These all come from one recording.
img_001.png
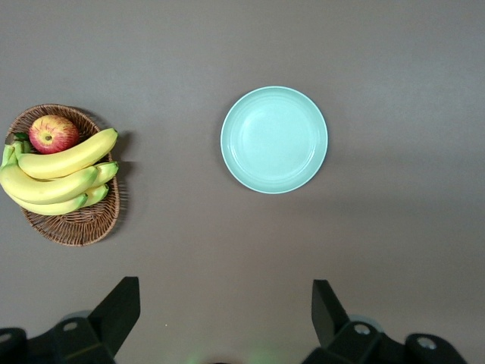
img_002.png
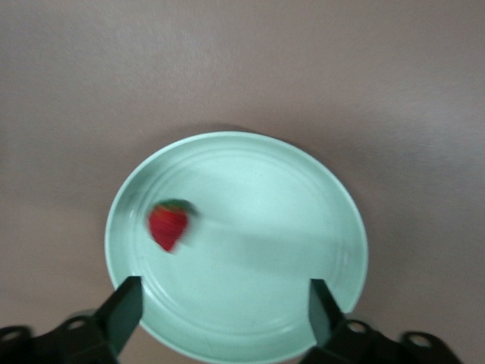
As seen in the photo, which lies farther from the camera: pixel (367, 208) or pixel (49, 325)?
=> Pixel (49, 325) is more distant.
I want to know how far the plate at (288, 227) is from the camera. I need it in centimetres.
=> Estimated at 23.3 centimetres.
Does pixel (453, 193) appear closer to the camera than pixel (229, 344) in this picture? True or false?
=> true
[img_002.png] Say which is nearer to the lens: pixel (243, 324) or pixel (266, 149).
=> Pixel (266, 149), I think.
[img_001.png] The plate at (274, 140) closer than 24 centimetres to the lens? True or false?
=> false
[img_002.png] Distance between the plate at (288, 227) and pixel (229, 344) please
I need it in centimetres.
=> About 11.9 centimetres apart.
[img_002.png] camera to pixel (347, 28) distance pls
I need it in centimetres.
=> Estimated at 19.5 centimetres.
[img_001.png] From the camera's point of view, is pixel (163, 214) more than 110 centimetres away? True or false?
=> false
